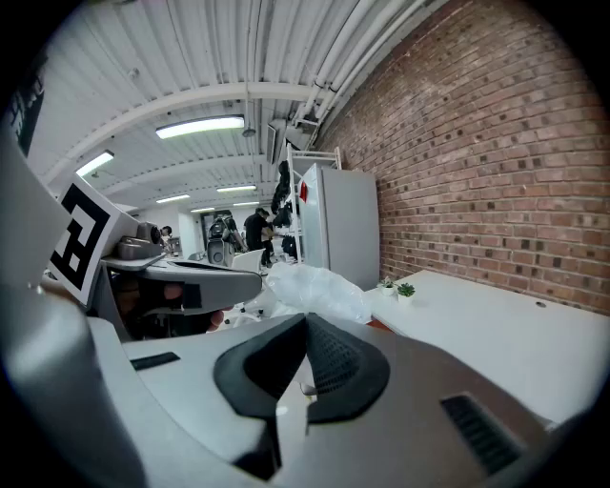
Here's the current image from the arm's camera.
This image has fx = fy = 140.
How far from the camera would you say the wad at (x=315, y=291) is?

11.9 cm.

What distance separates point (x=350, y=152) from the camera?

146.3 cm.

Is it point (x=380, y=233) or point (x=298, y=273) that's farther from the camera?

Point (x=380, y=233).

distance camera point (x=299, y=162)

148.1 cm.

